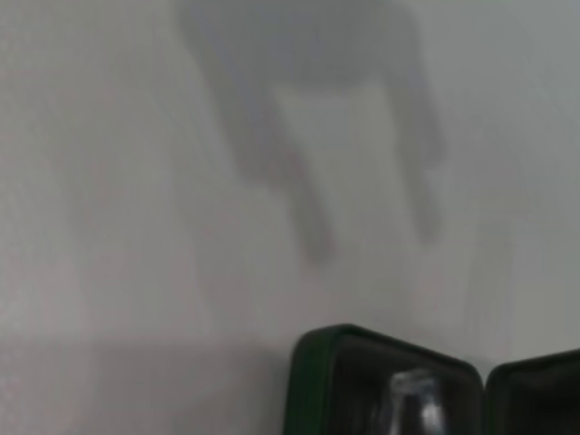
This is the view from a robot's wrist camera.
<question>How far back from the lens is point (423, 228)? Reply in plain English.</question>
<answer>Point (423, 228) has a depth from the camera of 262mm.</answer>
<question>What's the distance to point (459, 397) from the camera position? Reply in plain English.</question>
<answer>The distance between the camera and point (459, 397) comes out to 226mm.</answer>
<question>How far from the camera would you say point (286, 117) is? Reply in plain English.</question>
<answer>Point (286, 117) lies at roughly 236mm from the camera.</answer>
<question>distance from point (159, 371) to point (90, 211)? Reply in plain English.</question>
<answer>The segment joining point (159, 371) and point (90, 211) has a length of 42mm.</answer>
<question>What's the distance from my viewpoint to point (569, 58)? Reply in plain English.</question>
<answer>Seen from the camera, point (569, 58) lies at a depth of 356mm.</answer>
<question>quick check: point (438, 107) or point (90, 211) closer to cam? Reply in plain English.</question>
<answer>Of point (90, 211) and point (438, 107), the one nearer the lens is point (90, 211).</answer>
<question>What's the distance from my viewpoint to point (159, 371)? Reply in plain English.</question>
<answer>The camera is separated from point (159, 371) by 189mm.</answer>
<question>What's the distance between point (286, 117) and point (569, 58)? Reply in plain English.</question>
<answer>distance from point (286, 117) to point (569, 58) is roughly 179mm</answer>
